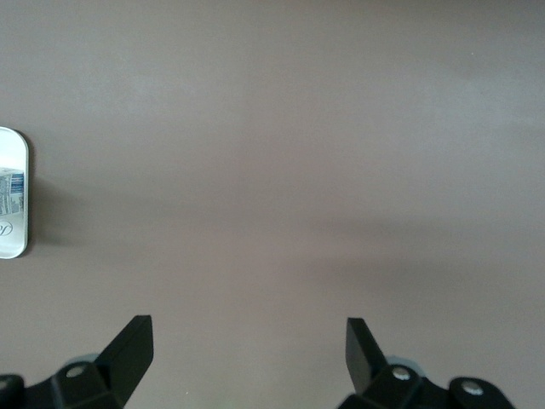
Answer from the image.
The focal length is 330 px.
camera-to-point <138, 338> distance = 13.5 cm.
distance from point <265, 209> to point <481, 294> = 42.9 cm.
point <49, 348> z distance from camera = 60.0 cm.
depth to point <393, 130> = 54.1 cm.
distance from camera to point <456, 198> = 56.6 cm.
depth of point <268, 100> = 52.7 cm.
point <265, 209> depth value = 56.1 cm.
